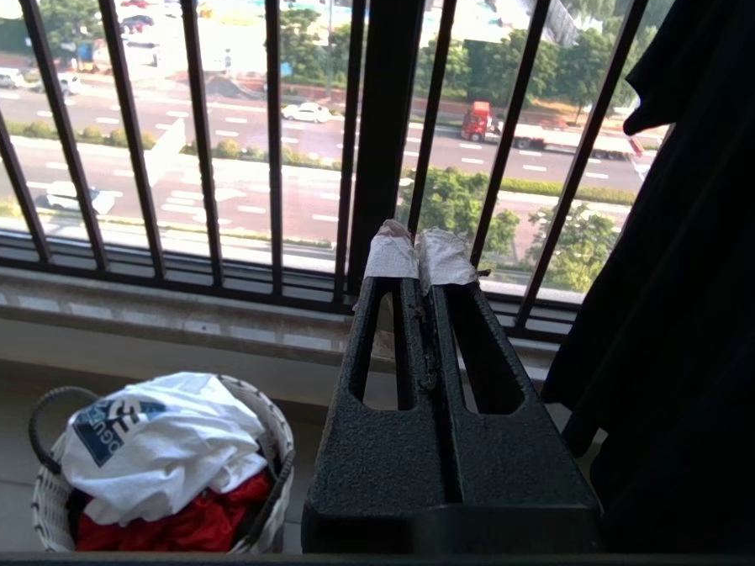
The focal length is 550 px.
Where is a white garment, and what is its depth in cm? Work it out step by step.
Position in the image: (166, 439)
Edge pixels: (136, 383), (184, 505)
Apparent size = sqrt((184 - 136)^2 + (505 - 383)^2) = 131 px
Actual size ≈ 19.8 cm
Depth = focal length * actual size / apparent size = 550 * 19.8 / 131 = 83.1 cm
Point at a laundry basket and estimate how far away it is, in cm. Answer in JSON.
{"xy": [274, 449], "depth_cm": 90.7}
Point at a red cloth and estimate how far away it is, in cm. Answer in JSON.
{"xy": [182, 523], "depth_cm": 75.0}
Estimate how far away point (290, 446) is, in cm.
88.1
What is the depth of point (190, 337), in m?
1.144
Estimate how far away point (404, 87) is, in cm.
87.7
